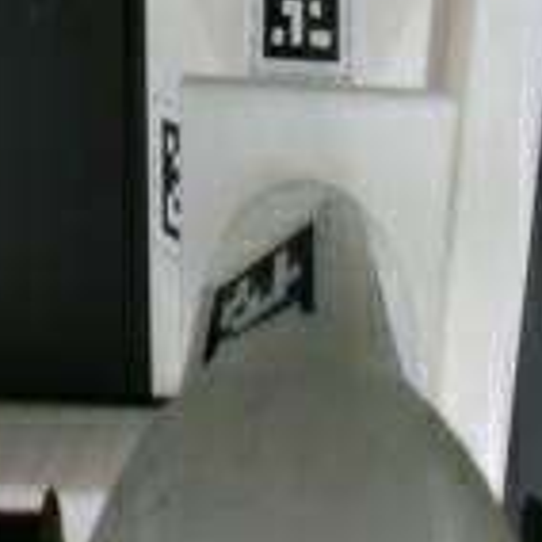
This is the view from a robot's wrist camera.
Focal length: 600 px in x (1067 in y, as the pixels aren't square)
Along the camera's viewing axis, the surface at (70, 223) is 18.9 centimeters out.
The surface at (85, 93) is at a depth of 18.2 centimeters.
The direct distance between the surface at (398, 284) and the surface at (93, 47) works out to 10.3 centimeters.
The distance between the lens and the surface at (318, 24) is 16.4 centimeters.
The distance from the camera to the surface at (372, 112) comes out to 12.3 centimeters.
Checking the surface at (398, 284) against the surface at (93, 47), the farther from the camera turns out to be the surface at (93, 47).
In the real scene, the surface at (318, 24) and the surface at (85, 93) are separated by 7.2 centimeters, point to point.
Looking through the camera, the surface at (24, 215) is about 18.8 centimeters away.
